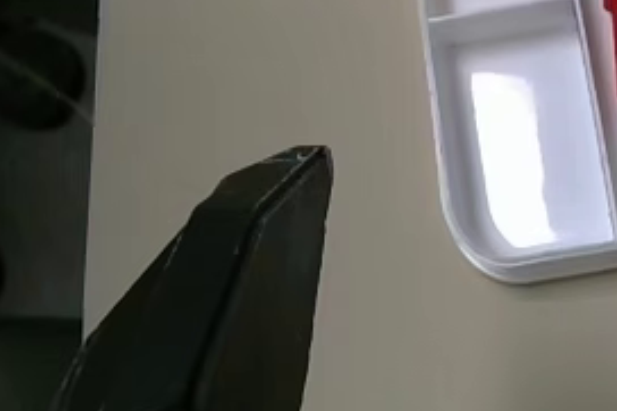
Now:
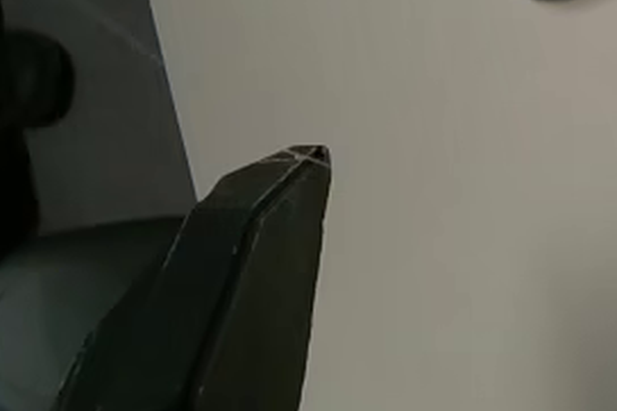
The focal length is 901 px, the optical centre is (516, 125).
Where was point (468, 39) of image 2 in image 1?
[408, 305]
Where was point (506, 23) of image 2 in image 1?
[453, 299]
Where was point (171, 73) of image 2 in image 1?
[93, 253]
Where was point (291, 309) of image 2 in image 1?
on the gripper
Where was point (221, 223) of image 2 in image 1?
on the gripper
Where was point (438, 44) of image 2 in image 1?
[376, 302]
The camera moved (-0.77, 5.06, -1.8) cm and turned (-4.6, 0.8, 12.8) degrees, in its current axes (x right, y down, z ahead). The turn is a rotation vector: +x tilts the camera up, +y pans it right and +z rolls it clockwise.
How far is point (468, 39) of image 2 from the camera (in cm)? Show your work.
Same point in image 1: (408, 305)
Lens distortion: small
Without the rotation = (408, 305) rotated by (4.6, -0.8, -12.8) degrees = (431, 252)
Shift in y = 252 − 39 = 213 px
Pixels from centre = 252 − 125 = 127 px
Depth = (focal length × move down − pixels from centre × move ahead) / shift = (901 × 5.06 − 127 × (-1.8)) / 213 = (4559.06 − (-228.6)) / 213 = 4787.66 / 213 = 22.5 cm
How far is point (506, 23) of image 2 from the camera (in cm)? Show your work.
Same point in image 1: (453, 299)
Lens distortion: small
Without the rotation = (453, 299) rotated by (4.6, -0.8, -12.8) degrees = (473, 236)
Shift in y = 236 − 23 = 213 px
Pixels from centre = 236 − 125 = 111 px
Depth = (focal length × move down − pixels from centre × move ahead) / shift = (901 × 5.06 − 111 × (-1.8)) / 213 = (4559.06 − (-199.8)) / 213 = 4758.86 / 213 = 22.3 cm
